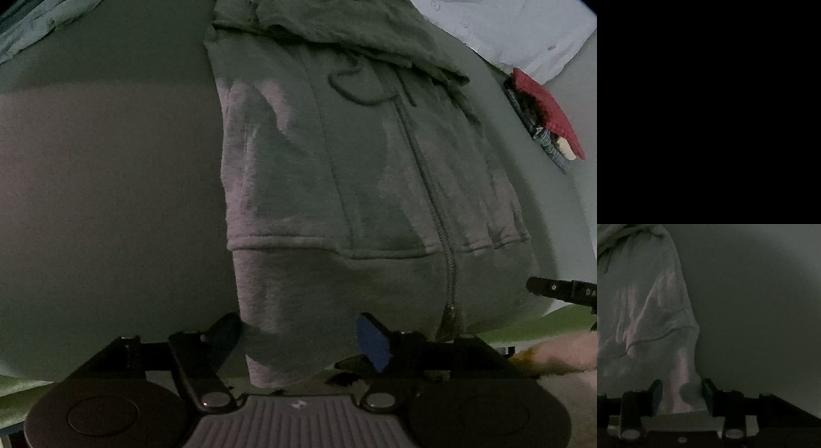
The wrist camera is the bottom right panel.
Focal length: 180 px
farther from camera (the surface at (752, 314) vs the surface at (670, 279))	surface at (670, 279)
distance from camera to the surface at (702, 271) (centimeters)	20.4
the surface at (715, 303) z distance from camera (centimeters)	18.4
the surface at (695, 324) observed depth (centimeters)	18.0
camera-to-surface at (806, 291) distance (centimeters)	16.6
